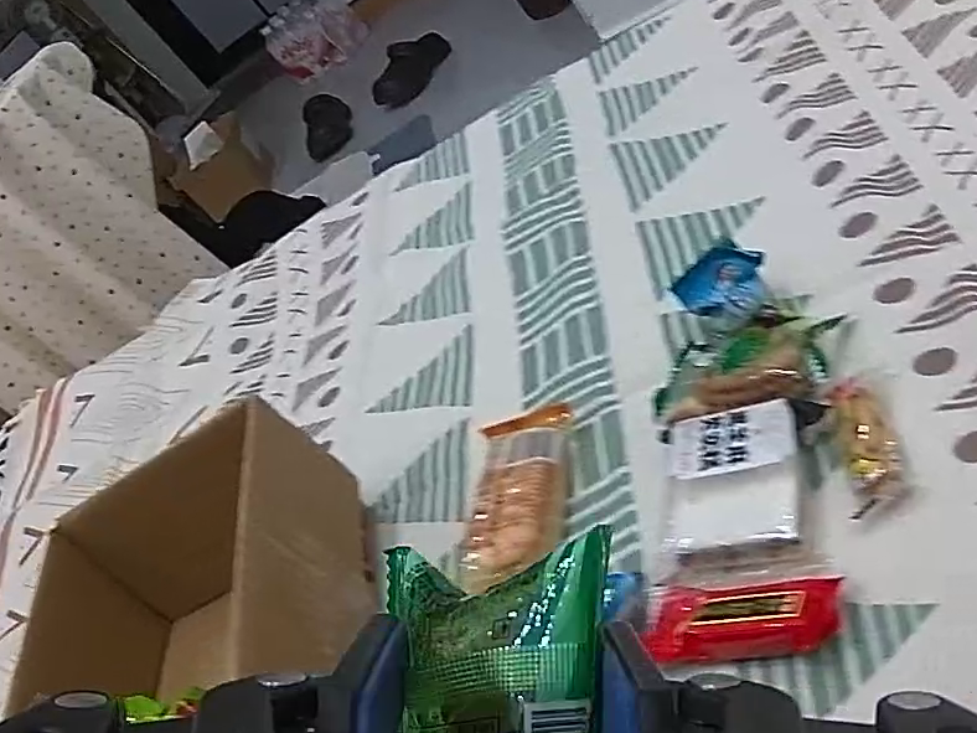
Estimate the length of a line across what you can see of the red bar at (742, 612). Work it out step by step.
True size ≈ 2.5 cm
Opposite edges: (740, 585), (746, 660)
Size in pixels = √((746 - 740)² + (660 - 585)²) = 75 px
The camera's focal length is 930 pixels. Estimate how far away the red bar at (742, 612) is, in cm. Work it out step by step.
Distance from the camera = focal length · true size / size in pixels = 930 · 2.5 / 75 = 31.0 cm
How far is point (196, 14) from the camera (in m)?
3.148
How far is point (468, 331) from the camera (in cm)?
54.1
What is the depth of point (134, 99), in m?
3.101
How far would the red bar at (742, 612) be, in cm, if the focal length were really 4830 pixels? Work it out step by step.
Distance from the camera = focal length · true size / size in pixels = 4830 · 2.5 / 75 = 161.0 cm
